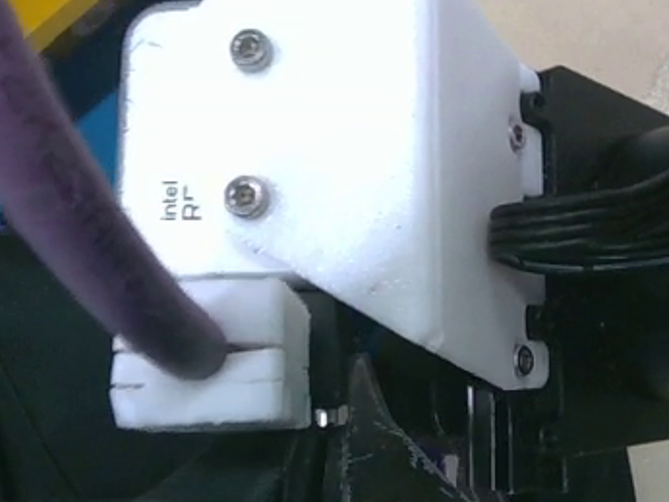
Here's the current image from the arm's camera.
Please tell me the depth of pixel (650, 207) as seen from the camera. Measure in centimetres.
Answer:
About 11.7 cm
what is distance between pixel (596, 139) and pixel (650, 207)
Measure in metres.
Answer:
About 0.038 m
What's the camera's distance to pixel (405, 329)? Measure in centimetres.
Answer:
About 10.0 cm
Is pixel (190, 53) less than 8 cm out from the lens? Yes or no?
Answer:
No
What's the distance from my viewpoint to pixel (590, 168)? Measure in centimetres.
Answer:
About 14.9 cm
